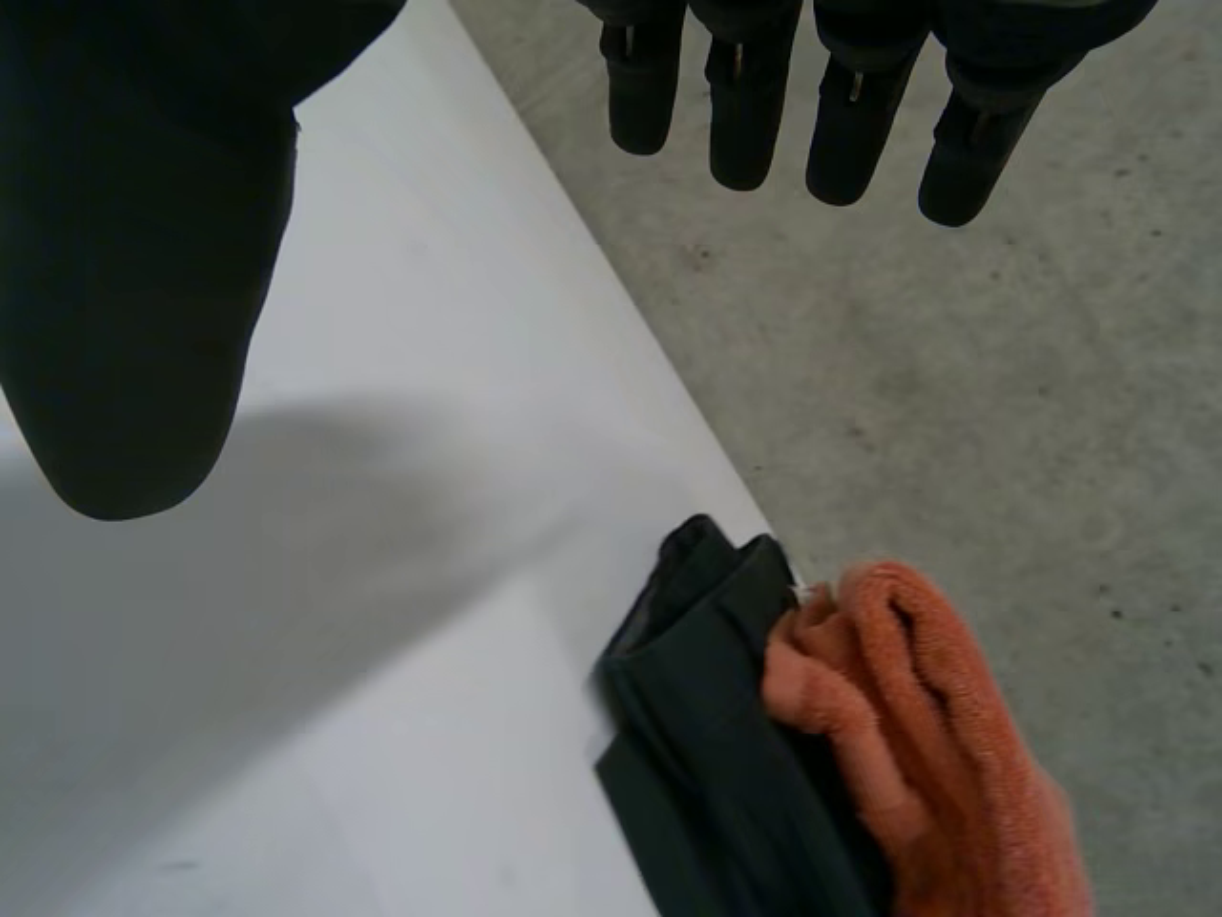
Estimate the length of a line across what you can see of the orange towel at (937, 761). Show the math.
True size ≈ 6.3 cm
Endpoints: (858, 811), (1009, 717)
Apparent size = √((1009 − 858)² + (811 − 717)²) = 178 px
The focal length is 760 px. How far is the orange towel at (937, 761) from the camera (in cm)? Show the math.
Distance = focal length × true size ÷ apparent size = 760 × 6.3 ÷ 178 = 26.9 cm
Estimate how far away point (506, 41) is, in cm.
68.9
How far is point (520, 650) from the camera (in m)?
0.271
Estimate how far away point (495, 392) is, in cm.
35.7
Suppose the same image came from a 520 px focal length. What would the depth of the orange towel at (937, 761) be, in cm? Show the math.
Distance = focal length × true size ÷ apparent size = 520 × 6.3 ÷ 178 = 18.4 cm
